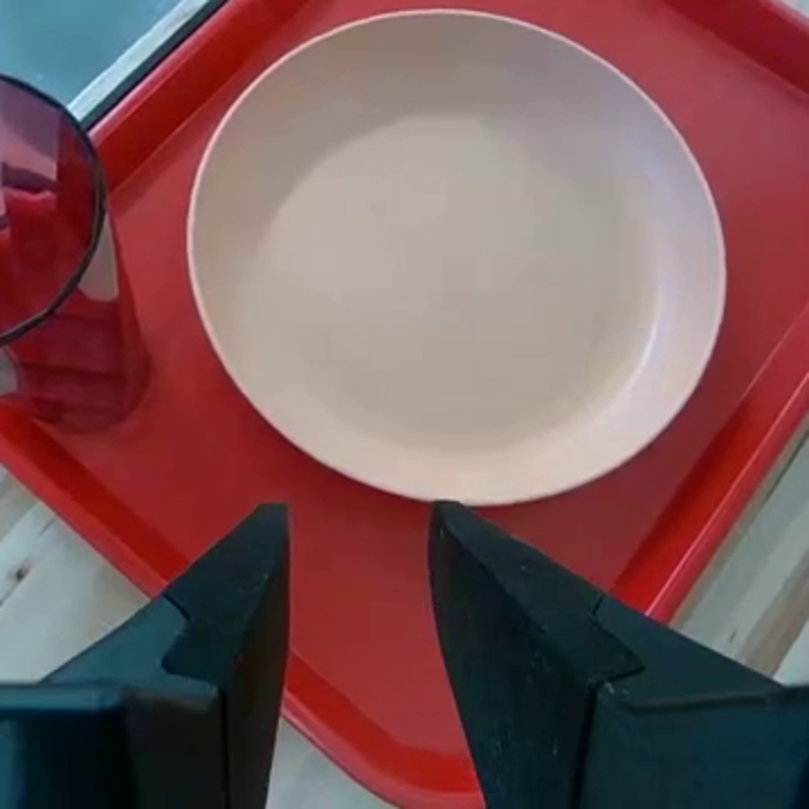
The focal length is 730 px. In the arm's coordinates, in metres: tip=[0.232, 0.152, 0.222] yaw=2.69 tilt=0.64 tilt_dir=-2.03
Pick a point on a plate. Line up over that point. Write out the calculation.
Plate: at (459, 257)
Going straight down, the gripper lands at: (323, 601)
Gap right in the picture ~ 0.070 m
Gap up in the picture ~ 0.168 m
Picture right, in the arm's axes = (cos(yaw), sin(yaw)) = (cos(2.69), sin(2.69)) = (-0.900, 0.436)
Picture up, in the arm's axes = (-sin(yaw), cos(yaw)) = (-0.436, -0.900)
Move = gap right * picture right + gap up * picture up = 0.070 * (-0.900, 0.436) + 0.168 * (-0.436, -0.900) = (-0.136, -0.121) m
New position = tip + move = (0.232, 0.152) + (-0.136, -0.121) = (0.096, 0.031) m
Length of the move = sqrt((-0.136)**2 + (-0.121)**2) = 0.182 m
Lined up before the move (within 0.02 m)? 0.182 >= 0.02, so no
